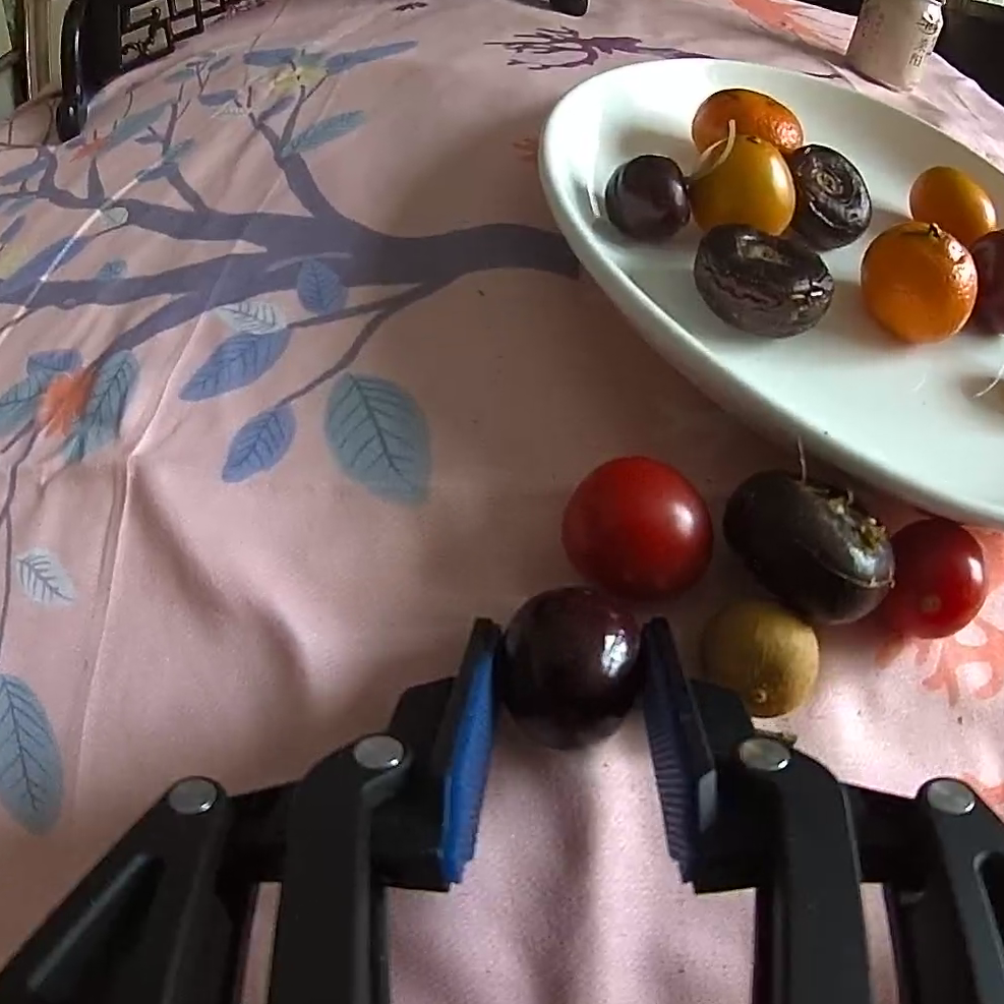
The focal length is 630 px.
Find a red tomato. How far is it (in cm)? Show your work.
Location: (637, 526)
Edge pixels: (584, 478), (693, 586)
Span in the image = √((693 − 584)² + (586 − 478)²) = 153 px
Physical span ≈ 3.1 cm
Distance from the camera = focal length × physical span / span in the image = 630 × 3.1 / 153 = 12.8 cm
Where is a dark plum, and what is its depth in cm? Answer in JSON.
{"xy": [573, 664], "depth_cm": 10.6}
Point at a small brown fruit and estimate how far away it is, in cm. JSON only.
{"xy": [760, 658], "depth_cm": 11.2}
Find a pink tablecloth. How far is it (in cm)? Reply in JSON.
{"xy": [182, 604], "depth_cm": 12.3}
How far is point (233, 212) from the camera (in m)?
0.205
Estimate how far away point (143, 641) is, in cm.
11.7
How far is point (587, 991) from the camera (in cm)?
9.0
